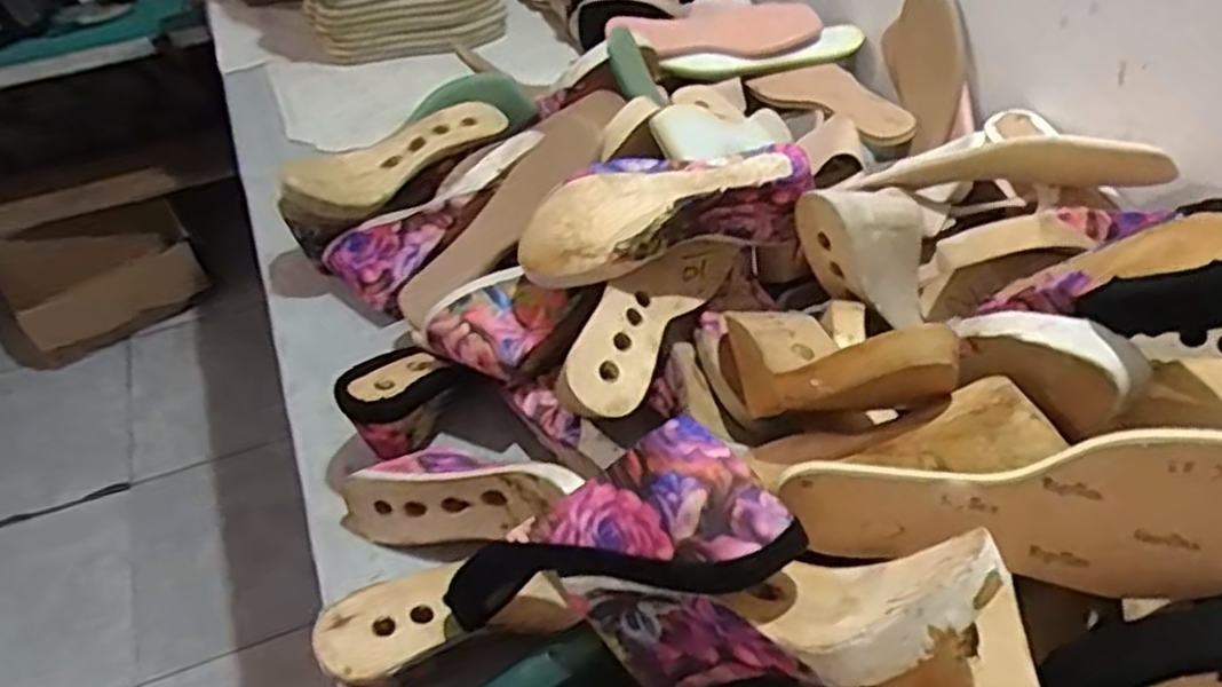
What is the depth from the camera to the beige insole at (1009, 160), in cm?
67.6
